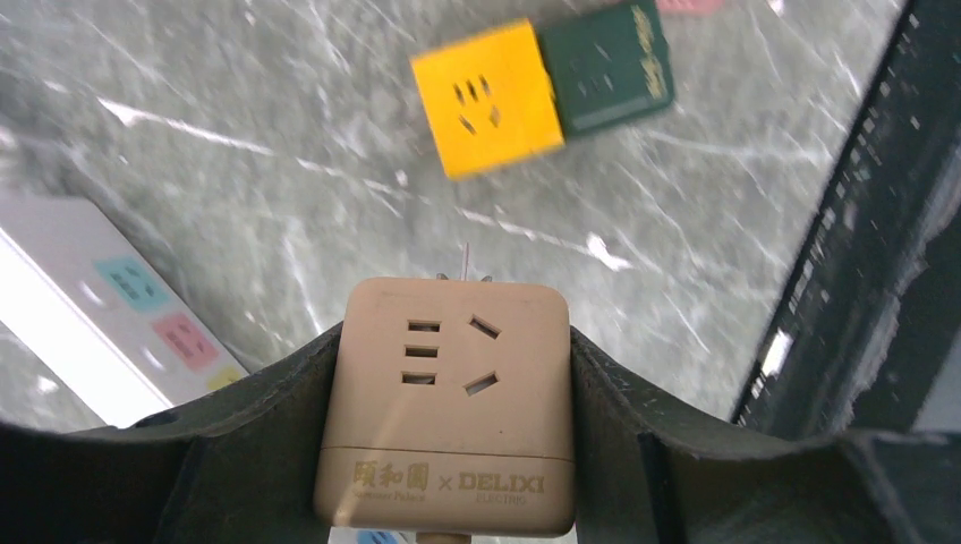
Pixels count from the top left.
Operator: Starting from the white power strip, which way in the image do you go to reach the tan socket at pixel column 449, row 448: up or down?
Robot: down
Operator: With the gripper camera view in mind, would the yellow cube at pixel column 482, row 76 be narrower than 3.6 centimetres? Reply YES or NO.
Robot: NO
Operator: If someone slid the yellow cube at pixel column 482, row 76 over to the white power strip, would it travel up or down in the frame?
Robot: down
Operator: Quick one: is the tan socket farther from the lens than the yellow cube at pixel column 482, row 76, or closer?
Robot: closer
Operator: Does the white power strip have to move left or right to be centred horizontally in the picture?
Robot: right
